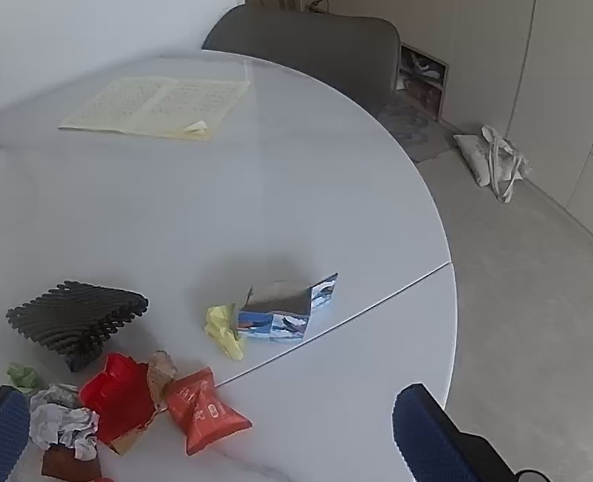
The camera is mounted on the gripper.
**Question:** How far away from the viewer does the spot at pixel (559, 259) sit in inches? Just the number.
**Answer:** 59.9

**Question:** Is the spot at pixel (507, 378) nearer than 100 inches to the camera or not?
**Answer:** yes

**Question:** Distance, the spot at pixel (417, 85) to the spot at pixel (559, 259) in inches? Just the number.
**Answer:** 47.2

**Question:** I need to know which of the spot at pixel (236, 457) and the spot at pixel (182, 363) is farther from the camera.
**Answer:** spot at pixel (182, 363)

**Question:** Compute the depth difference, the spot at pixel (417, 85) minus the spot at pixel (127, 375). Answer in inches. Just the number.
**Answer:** 74.8

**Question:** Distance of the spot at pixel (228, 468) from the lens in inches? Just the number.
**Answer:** 12.5

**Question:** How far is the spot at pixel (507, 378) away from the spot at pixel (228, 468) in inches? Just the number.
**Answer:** 44.9

